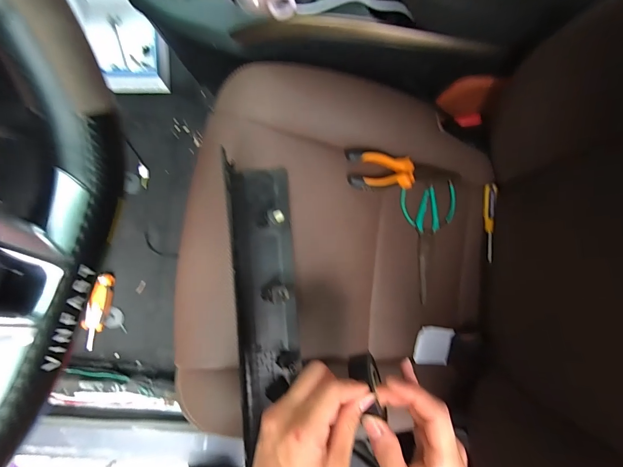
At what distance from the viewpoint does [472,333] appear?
533 millimetres

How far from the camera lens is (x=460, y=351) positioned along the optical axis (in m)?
0.529

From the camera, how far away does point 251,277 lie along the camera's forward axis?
1.351 ft

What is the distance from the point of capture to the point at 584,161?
0.359m

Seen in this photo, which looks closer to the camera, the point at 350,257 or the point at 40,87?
the point at 40,87

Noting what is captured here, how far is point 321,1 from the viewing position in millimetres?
378

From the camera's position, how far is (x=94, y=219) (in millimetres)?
194

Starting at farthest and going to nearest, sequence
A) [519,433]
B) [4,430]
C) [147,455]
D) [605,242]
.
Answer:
1. [147,455]
2. [519,433]
3. [605,242]
4. [4,430]

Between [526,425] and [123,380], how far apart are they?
2.288 ft

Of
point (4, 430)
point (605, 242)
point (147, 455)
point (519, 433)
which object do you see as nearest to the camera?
point (4, 430)

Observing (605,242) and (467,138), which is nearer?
(605,242)

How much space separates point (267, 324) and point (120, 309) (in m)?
0.474

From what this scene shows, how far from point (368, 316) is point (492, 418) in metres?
0.210

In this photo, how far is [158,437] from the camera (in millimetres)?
1079

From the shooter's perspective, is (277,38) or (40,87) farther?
(277,38)

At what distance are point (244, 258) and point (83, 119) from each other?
0.821 feet

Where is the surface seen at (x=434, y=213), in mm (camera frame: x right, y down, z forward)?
(196, -33, 516)

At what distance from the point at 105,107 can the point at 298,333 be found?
0.314 meters

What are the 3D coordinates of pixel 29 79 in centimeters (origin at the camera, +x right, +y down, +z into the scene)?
(-15.5, -8.5, 17.8)

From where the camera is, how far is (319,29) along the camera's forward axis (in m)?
0.402

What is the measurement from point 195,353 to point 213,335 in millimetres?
31

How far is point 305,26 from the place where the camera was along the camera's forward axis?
399mm

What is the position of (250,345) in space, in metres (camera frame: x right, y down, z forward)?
(-0.075, 0.138, 0.401)
